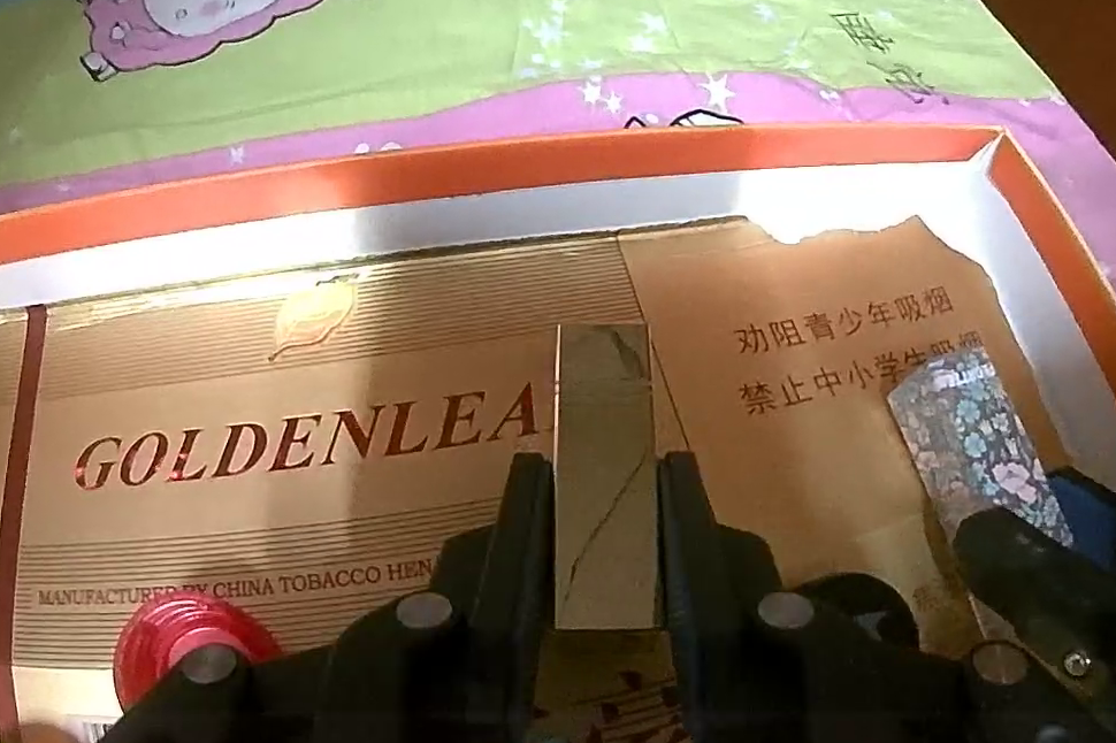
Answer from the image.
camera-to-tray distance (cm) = 14.2
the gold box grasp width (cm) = 1.7
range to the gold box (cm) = 11.7
